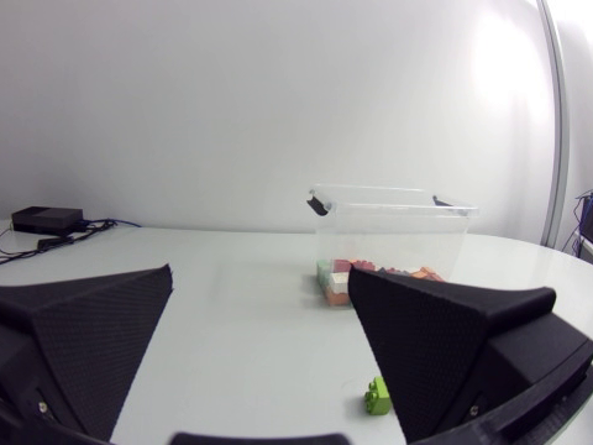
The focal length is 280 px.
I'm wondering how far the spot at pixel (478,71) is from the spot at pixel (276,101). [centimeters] 79.5
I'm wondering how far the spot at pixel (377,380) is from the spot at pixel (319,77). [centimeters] 74.0
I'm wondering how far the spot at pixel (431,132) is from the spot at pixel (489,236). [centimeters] 45.2
